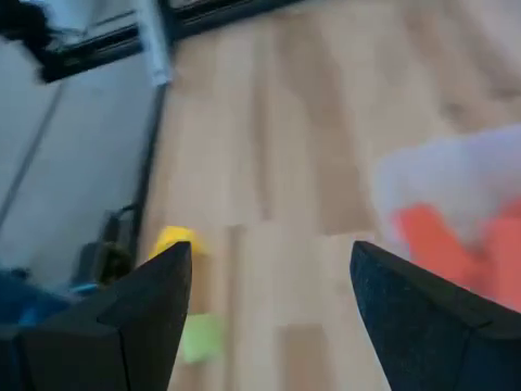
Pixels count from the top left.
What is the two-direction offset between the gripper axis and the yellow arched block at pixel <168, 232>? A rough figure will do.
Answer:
Shift 0.08 meters left and 0.09 meters down.
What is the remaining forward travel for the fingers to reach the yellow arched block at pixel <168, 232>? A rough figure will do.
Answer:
It's 0.21 meters.
